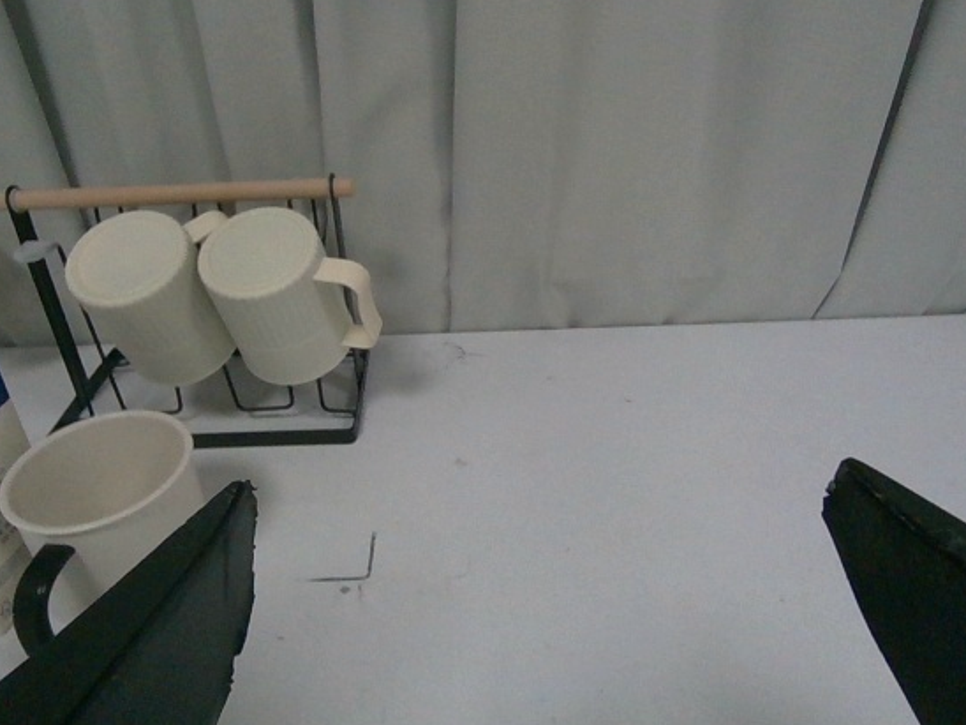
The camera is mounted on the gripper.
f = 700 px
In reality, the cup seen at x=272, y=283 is 3.1 inches wide.
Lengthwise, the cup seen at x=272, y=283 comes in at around 4.6 inches.
